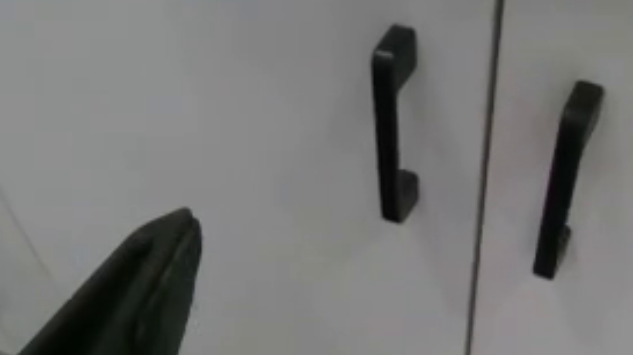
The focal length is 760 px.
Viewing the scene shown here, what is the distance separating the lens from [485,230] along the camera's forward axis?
1.222ft

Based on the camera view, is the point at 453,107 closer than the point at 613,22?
No

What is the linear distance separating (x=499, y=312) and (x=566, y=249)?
0.242ft

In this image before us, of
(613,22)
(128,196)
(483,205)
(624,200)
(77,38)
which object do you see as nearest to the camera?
(613,22)

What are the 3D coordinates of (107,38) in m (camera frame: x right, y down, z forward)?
(-0.107, -0.071, 0.428)

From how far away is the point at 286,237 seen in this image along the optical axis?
1.535 ft

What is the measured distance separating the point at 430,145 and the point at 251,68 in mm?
96

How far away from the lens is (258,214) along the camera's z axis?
0.465 m

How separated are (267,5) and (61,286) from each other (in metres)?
0.442

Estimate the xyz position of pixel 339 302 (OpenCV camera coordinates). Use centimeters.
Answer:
(1.5, 8.1, 48.6)

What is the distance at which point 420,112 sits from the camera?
344 mm

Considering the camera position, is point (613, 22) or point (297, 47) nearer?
point (613, 22)

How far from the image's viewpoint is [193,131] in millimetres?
444

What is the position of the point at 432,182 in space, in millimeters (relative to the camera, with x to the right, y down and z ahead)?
(57, 3, 369)

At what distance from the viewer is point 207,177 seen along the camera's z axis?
468mm

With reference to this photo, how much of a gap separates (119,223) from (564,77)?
14.54 inches

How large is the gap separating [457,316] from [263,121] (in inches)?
6.16

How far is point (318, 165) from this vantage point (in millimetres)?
406

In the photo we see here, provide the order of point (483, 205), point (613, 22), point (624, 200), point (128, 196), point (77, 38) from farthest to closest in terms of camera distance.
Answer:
point (128, 196) > point (77, 38) > point (483, 205) > point (624, 200) > point (613, 22)

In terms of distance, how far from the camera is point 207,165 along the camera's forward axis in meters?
0.459

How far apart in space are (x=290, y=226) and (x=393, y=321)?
8.8 cm

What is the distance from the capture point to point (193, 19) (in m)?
0.383

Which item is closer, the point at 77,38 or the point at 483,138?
the point at 483,138
